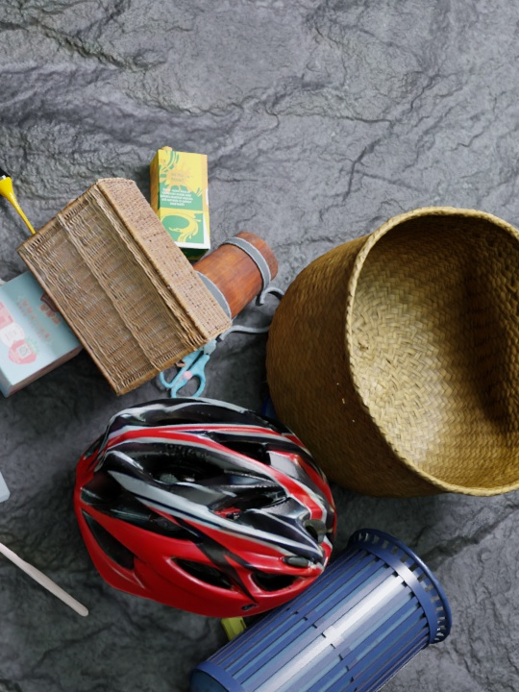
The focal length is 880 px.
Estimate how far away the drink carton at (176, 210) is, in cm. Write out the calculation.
Edge pixels: (186, 152), (190, 260)
Real size across the view ≈ 12.5 cm
Size in pixels = √((190 - 186)² + (260 - 152)²) = 108 px
Depth = focal length × real size / size in pixels = 880 × 12.5 / 108 = 101.9 cm
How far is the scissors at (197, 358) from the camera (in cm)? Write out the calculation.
Edge pixels: (155, 380), (229, 333)
Real size across the view ≈ 10.0 cm
Size in pixels = √((229 - 155)² + (380 - 333)²) = 88 px
Depth = focal length × real size / size in pixels = 880 × 10.0 / 88 = 100.0 cm
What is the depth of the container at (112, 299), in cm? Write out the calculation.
Edge pixels: (67, 204), (177, 362)
Real size across the view ≈ 19.2 cm
Size in pixels = √((177 - 67)² + (362 - 204)²) = 193 px
Depth = focal length × real size / size in pixels = 880 × 19.2 / 193 = 87.5 cm
